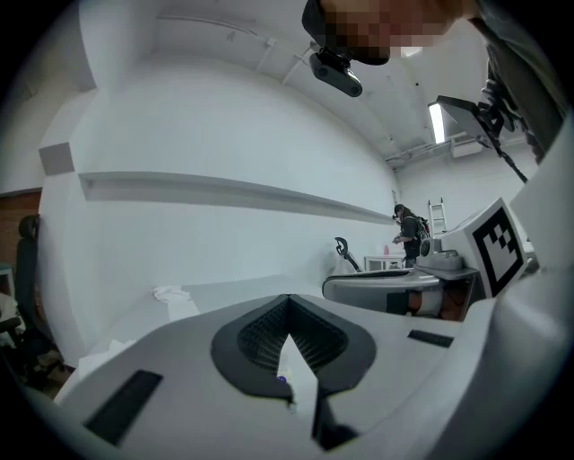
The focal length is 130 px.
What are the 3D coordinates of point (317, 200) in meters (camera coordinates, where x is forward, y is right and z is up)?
(1.378, 0.314, 0.301)

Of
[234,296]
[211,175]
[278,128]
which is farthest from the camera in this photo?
[278,128]

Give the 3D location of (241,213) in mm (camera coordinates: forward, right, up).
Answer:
(1015, -352, 126)

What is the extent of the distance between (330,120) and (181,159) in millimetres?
1960

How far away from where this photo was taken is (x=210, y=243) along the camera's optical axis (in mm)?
877

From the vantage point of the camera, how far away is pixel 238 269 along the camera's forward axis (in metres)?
0.958

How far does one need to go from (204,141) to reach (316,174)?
1.012 metres

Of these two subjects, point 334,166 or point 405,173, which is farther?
point 405,173

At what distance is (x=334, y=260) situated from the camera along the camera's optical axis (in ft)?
4.901

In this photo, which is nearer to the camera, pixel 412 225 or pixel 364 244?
pixel 412 225

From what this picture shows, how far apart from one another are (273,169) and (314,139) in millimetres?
744

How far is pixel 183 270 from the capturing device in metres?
0.761

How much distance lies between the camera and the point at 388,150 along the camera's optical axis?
7.743ft

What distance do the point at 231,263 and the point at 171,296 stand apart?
1.526 feet

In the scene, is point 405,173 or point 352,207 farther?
point 405,173

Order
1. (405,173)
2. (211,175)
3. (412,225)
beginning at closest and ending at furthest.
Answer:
(211,175)
(412,225)
(405,173)

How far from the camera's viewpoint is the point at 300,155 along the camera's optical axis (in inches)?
47.26

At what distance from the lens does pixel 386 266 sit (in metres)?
2.003

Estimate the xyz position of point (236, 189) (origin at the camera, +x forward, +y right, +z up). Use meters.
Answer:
(1.003, -0.398, 0.318)

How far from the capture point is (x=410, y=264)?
1.413m

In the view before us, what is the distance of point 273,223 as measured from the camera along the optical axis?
3.759 feet

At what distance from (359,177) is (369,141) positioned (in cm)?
127.7

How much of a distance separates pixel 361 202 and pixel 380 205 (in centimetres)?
73.6
